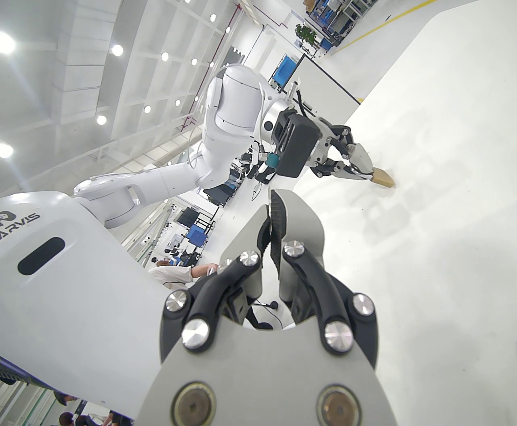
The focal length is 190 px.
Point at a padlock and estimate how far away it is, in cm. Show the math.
Pixel: (383, 177)
Opposite edges: (373, 174), (394, 181)
Size in the image = √((394 - 373)² + (181 - 174)²) = 22 px
Actual size ≈ 3.5 cm
Distance = focal length × actual size / size in the image = 190 × 3.5 / 22 = 30.2 cm
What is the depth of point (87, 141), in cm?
385.0
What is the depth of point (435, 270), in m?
0.18
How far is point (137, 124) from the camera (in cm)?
493.7
